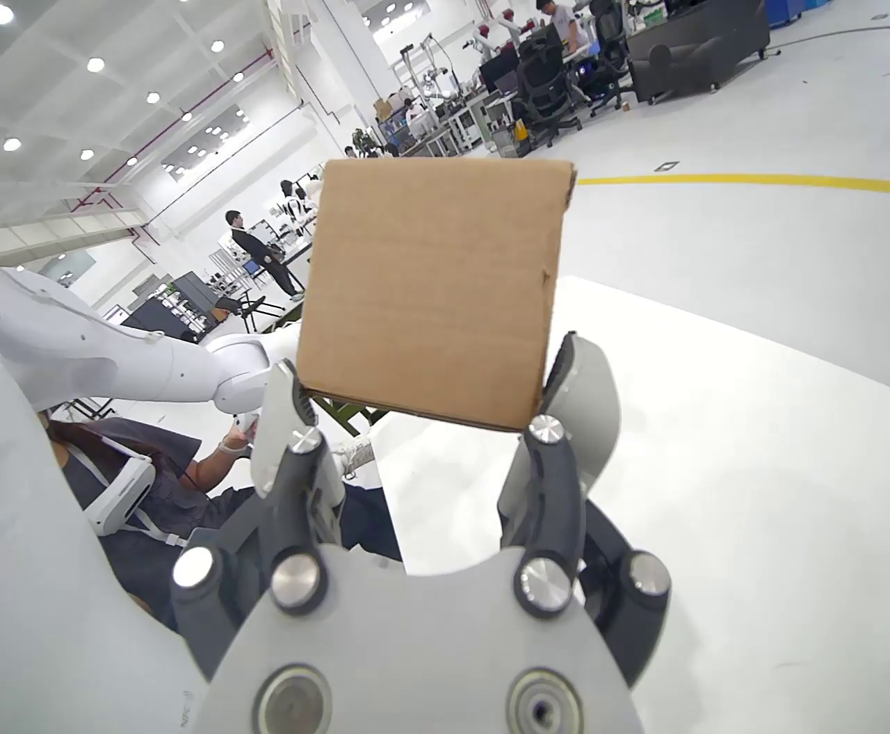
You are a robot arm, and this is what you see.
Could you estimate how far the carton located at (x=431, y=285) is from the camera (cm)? 9.9 centimeters
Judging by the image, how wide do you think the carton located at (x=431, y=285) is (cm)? 7.5 centimeters
